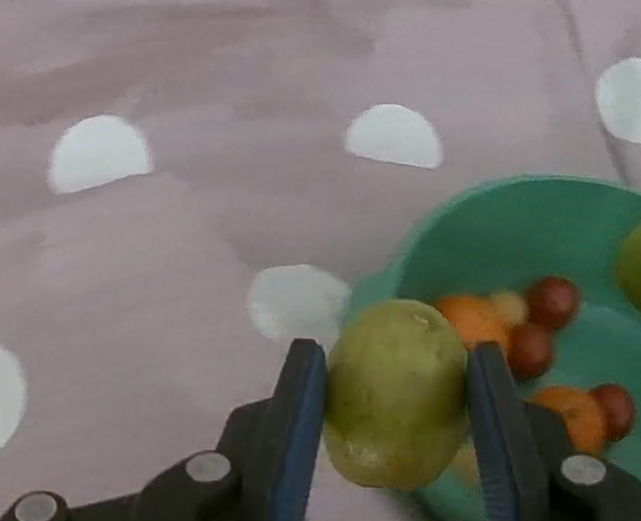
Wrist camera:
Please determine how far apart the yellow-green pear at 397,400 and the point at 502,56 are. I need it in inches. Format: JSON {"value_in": 14.8}
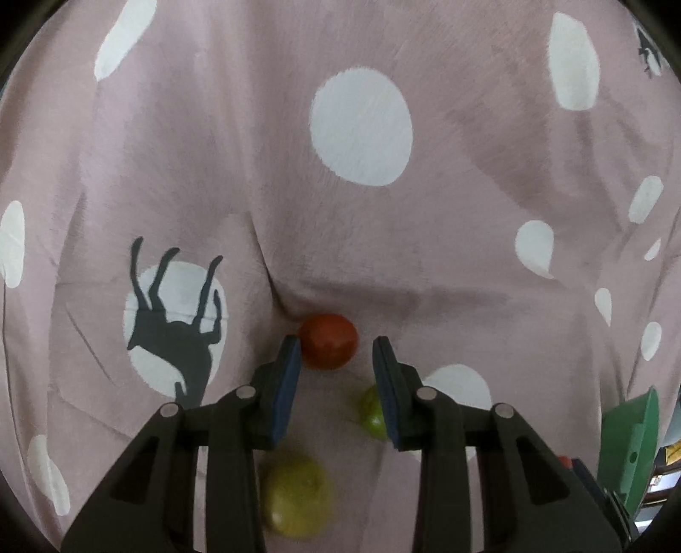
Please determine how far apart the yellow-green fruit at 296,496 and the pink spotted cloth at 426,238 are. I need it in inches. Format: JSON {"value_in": 5.6}
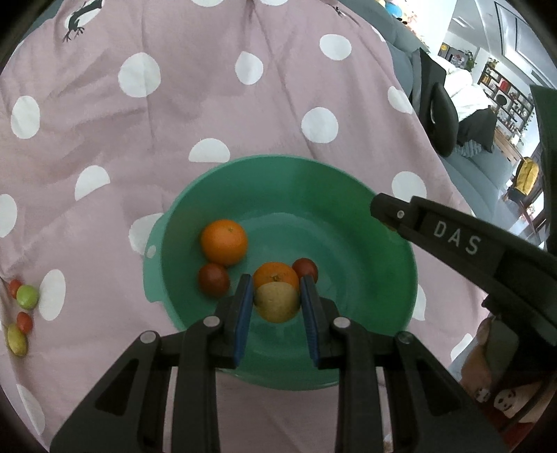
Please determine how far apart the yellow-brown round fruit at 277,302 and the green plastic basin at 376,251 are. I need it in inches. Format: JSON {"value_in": 5.4}
